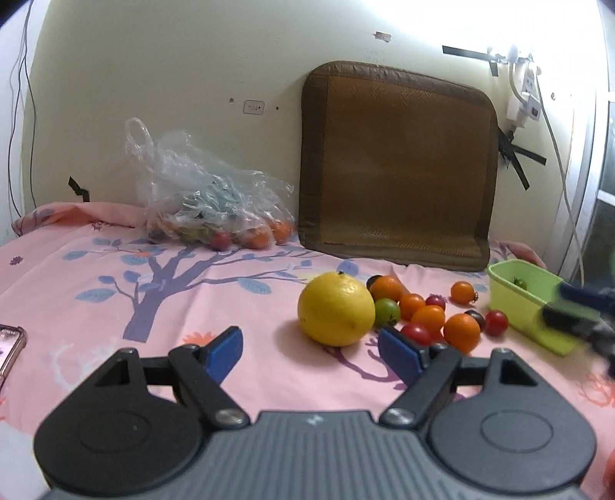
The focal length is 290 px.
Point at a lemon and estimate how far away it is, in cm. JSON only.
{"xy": [336, 311], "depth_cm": 20.9}
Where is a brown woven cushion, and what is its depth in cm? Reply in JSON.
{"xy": [400, 150], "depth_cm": 43.6}
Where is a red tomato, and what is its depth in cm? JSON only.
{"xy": [496, 322], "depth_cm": 26.0}
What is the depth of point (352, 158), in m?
0.44
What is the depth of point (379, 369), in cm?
20.9
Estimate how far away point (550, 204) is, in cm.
52.3
